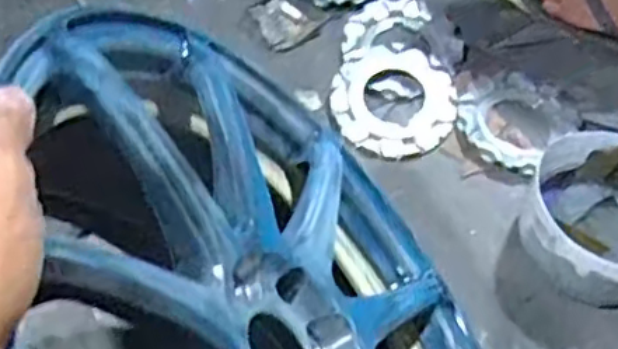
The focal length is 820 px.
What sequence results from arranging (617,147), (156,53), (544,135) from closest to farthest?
(156,53), (617,147), (544,135)

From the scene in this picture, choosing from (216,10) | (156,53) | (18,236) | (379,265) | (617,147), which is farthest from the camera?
(216,10)

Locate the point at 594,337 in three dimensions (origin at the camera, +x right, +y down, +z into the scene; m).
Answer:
(0.281, 0.160, 0.796)

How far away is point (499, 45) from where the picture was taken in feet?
3.237

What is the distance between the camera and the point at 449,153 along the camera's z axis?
85.7cm

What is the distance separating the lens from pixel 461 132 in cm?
85.9

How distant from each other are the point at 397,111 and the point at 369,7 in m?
0.146

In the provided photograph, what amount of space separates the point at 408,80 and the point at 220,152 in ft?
1.436

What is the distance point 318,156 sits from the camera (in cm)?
60.8

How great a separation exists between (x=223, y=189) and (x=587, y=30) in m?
0.617

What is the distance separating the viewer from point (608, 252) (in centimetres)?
76.2

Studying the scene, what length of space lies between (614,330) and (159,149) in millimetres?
555

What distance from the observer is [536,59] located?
976 millimetres

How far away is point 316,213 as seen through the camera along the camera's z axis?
543 mm

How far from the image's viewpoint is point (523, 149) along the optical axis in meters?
0.856

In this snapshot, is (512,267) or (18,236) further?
(512,267)

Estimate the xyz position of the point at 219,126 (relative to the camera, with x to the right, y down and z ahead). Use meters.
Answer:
(-0.055, -0.029, 0.502)

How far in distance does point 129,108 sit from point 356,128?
0.482 metres

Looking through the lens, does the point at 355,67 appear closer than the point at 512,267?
No

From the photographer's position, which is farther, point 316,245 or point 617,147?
point 617,147

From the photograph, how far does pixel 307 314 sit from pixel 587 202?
0.395 m

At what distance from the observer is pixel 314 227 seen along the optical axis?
1.736ft

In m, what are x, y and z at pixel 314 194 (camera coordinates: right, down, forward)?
(0.004, 0.014, 0.566)
